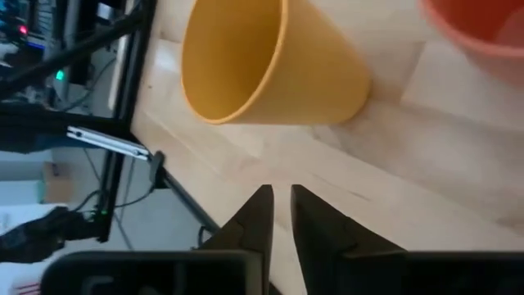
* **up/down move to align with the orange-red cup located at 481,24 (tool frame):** 6.9 centimeters up
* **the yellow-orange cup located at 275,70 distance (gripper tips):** 5.3 centimeters
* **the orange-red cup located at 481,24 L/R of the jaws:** right
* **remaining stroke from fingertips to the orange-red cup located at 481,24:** 5.9 centimeters
